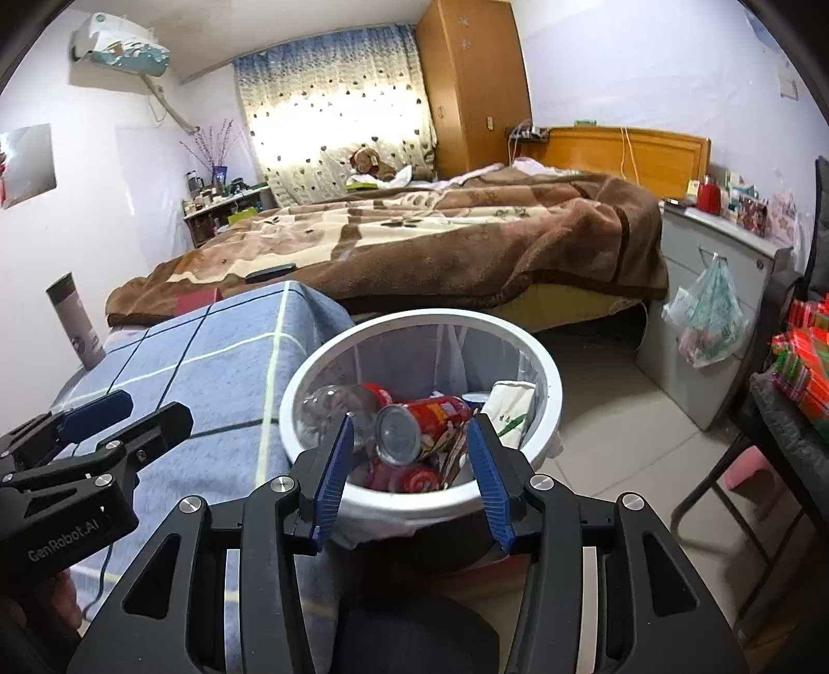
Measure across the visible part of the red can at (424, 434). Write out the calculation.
True size ≈ 4.5 cm
Edge pixels: (418, 400), (428, 455)
Size in the image = sqrt((428 - 418)^2 + (455 - 400)^2) = 56 px
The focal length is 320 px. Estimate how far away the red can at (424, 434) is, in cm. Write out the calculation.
Depth = focal length * true size / size in the image = 320 * 4.5 / 56 = 25.7 cm
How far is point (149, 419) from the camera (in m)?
0.099
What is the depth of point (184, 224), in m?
1.930
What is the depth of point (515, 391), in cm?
26.9
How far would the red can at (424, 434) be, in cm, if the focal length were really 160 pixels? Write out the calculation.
Depth = focal length * true size / size in the image = 160 * 4.5 / 56 = 12.9 cm
